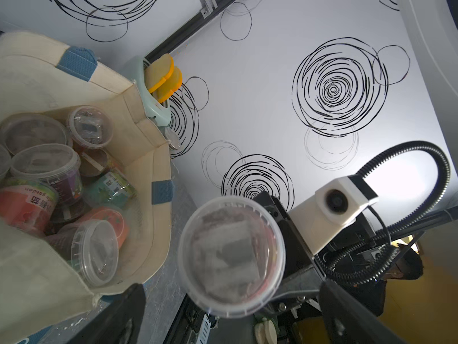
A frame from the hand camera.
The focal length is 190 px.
(1) remaining TCP advance to the canvas bag at <21, 289>? Measure in cm.
Solution: Approx. 2.7cm
(2) Side of the canvas bag at <21, 289> with respect to the end effector: left or right?
Solution: Left
(3) Please tell me if, in the camera image, the end effector must shift up or down to be aimed at the canvas bag at <21, 289>.
Solution: Down
